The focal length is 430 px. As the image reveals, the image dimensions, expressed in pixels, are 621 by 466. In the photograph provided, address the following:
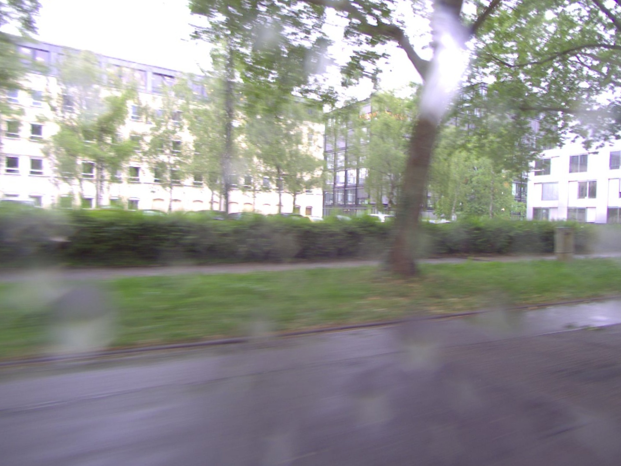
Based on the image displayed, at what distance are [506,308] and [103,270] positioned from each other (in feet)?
31.3

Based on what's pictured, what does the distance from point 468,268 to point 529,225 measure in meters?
10.6

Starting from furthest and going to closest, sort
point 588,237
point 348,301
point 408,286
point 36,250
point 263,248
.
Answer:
point 588,237
point 263,248
point 36,250
point 408,286
point 348,301

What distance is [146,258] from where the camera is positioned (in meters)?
12.7

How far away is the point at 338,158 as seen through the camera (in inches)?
1376

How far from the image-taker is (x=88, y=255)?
39.4ft

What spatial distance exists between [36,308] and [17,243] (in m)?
5.88

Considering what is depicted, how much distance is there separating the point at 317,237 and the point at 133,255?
620 centimetres

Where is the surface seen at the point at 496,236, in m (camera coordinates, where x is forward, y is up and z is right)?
(20.42, -0.16, 9.01)

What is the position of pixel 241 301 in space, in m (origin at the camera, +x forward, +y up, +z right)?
(8.02, -1.21, -1.26)

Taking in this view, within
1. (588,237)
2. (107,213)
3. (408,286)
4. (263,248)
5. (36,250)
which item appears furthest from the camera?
(588,237)

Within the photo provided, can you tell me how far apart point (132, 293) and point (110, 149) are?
2123 cm

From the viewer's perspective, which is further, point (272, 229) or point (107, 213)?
point (272, 229)

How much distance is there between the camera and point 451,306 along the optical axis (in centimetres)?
854

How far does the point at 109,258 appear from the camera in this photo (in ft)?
40.0

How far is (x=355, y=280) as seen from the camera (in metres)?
10.2

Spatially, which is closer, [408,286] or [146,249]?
[408,286]

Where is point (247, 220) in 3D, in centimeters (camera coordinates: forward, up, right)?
(1439, 40, -208)

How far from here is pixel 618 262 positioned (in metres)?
16.3

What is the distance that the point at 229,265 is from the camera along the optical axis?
502 inches

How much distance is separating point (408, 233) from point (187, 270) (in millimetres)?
5908

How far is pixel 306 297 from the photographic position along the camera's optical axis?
8533mm

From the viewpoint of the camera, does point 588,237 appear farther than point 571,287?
Yes
